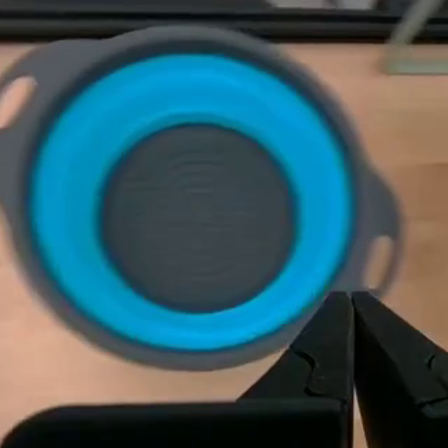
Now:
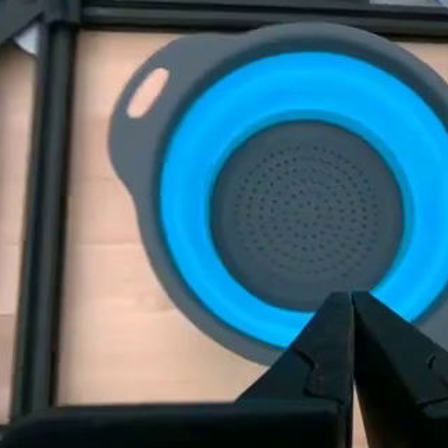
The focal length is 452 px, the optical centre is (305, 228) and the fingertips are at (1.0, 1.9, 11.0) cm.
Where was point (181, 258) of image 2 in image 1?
[66, 273]
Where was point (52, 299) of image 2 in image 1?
out of view
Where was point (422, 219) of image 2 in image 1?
[310, 211]
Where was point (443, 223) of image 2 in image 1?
[328, 213]
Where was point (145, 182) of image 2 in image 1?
[14, 197]
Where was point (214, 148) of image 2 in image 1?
[96, 156]
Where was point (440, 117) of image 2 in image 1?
[316, 113]
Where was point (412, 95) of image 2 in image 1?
[288, 92]
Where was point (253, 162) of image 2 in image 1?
[142, 168]
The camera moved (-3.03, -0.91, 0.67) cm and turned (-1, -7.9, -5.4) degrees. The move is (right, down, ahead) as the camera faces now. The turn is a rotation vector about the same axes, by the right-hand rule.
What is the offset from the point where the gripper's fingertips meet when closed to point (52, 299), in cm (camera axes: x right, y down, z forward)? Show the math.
In image 1: out of view, so can't triangulate
Estimated depth ≈ 29.4 cm
Right of the camera ≈ -16.6 cm
Down from the camera ≈ 4.7 cm
Offset = (right, down, depth) − fingertips = (-16.6, 4.7, 29.4) − (1.0, 1.9, 11.0) = (-17.6, 2.8, 18.4) cm
Between the fingers? no
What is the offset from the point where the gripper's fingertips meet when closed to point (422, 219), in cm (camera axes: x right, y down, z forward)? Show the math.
In image 1: (310, 211)
Lens distortion: small
With the camera's turn undone = (310, 211) rotated by (1, 7.9, 5.4) degrees = (375, 206)
Disparity in x = 375 − 422 = -47 px
Pixels from centre = 375 − 305 = 70 px
Depth = (focal length × move right − pixels from centre × move ahead) / disparity = (452 × (-3.03) − 70 × 0.67) / (-47) = (-1369.56 − 46.9) / (-47) = -1416.46 / (-47) = 30.1 cm
Right of the camera = (x − centre x) × depth / focal length = (422 − 305) × 30.1 / 452 = 7.8 cm
Down from the camera = (y − centre y) × depth / focal length = (219 − 228) × 30.1 / 452 = -0.6 cm
Offset = (right, down, depth) − fingertips = (7.8, -0.6, 30.1) − (1.0, 1.9, 11.0) = (6.8, -2.5, 19.1) cm
Between the fingers? no
